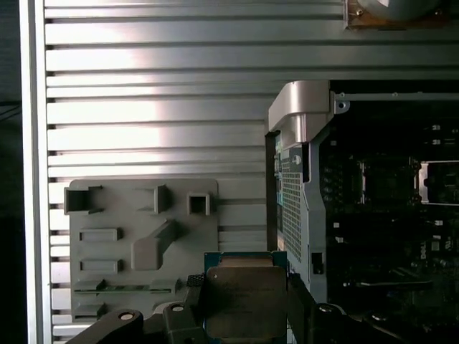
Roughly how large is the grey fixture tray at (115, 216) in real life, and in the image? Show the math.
True span ≈ 21.9 cm
Opposite edges: (69, 251), (218, 243)
Span in pixels = √((218 − 69)² + (251 − 243)²) = 149 px
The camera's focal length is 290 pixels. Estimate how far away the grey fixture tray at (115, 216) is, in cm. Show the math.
Distance from the camera = focal length × true span ÷ span in pixels = 290 × 21.9 ÷ 149 = 42.6 cm
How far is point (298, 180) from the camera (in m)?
0.289
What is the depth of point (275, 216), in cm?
41.0
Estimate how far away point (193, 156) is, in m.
0.428
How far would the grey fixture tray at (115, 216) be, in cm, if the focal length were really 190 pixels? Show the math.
Distance from the camera = focal length × true span ÷ span in pixels = 190 × 21.9 ÷ 149 = 27.9 cm
